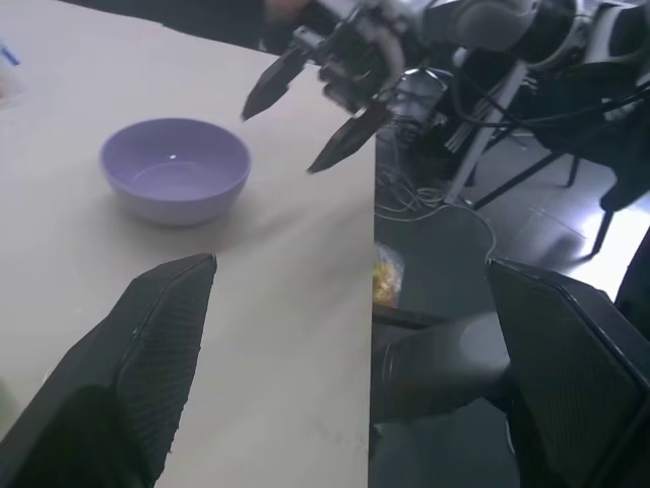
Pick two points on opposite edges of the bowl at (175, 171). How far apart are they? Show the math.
Real size ≈ 13.4 cm
Edges: (104, 171), (249, 171)
Size in pixels = 249 - 104 = 145 px
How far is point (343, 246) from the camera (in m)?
0.417
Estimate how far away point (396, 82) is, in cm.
31.6
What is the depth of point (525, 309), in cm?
8.4
